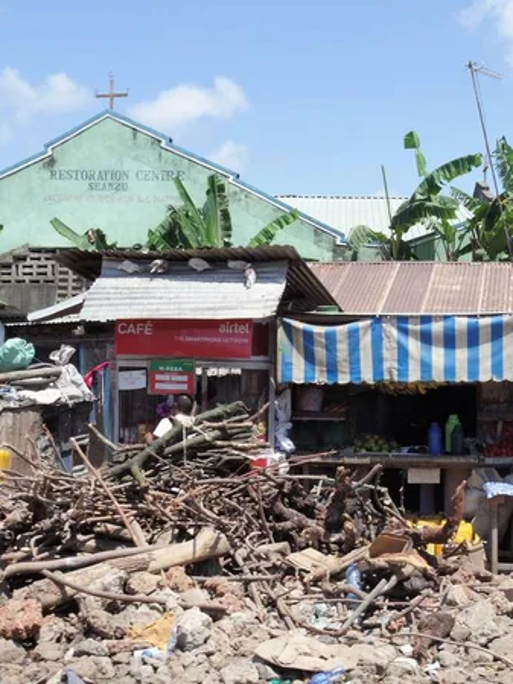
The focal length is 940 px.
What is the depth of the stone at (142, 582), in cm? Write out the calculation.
Edge pixels: (126, 581), (162, 584)
Physical size ≈ 29.3 cm
Apparent size = √((162 - 126)² + (584 - 581)²) = 36 px
Distance from the camera = focal length · physical size / apparent size = 940 · 29.3 / 36 = 765.1 cm
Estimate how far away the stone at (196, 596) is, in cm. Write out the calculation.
Edge pixels: (180, 599), (209, 594)
Physical size ≈ 23.6 cm
Apparent size = √((209 - 180)² + (599 - 594)²) = 29 px
Distance from the camera = focal length · physical size / apparent size = 940 · 23.6 / 29 = 765.0 cm
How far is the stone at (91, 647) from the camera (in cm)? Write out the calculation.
Edge pixels: (72, 648), (107, 647)
Physical size ≈ 26.3 cm
Apparent size = √((107 - 72)² + (648 - 647)²) = 35 px
Distance from the camera = focal length · physical size / apparent size = 940 · 26.3 / 35 = 706.3 cm
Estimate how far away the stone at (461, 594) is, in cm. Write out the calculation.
Edge pixels: (444, 596), (477, 597)
Physical size ≈ 28.3 cm
Apparent size = √((477 - 444)² + (597 - 596)²) = 33 px
Distance from the camera = focal length · physical size / apparent size = 940 · 28.3 / 33 = 806.1 cm
